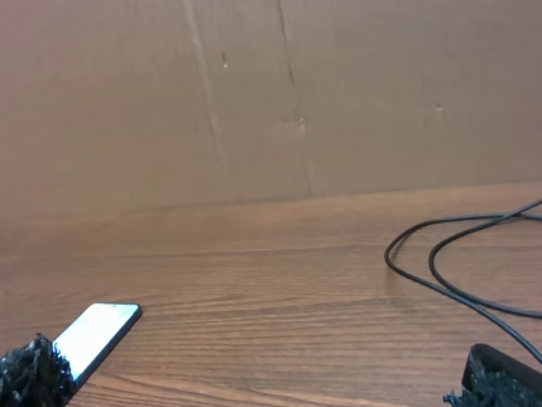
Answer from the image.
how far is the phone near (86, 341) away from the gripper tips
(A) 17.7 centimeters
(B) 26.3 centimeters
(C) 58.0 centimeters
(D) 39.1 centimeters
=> (D)
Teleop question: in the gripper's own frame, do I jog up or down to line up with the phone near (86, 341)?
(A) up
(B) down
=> (B)
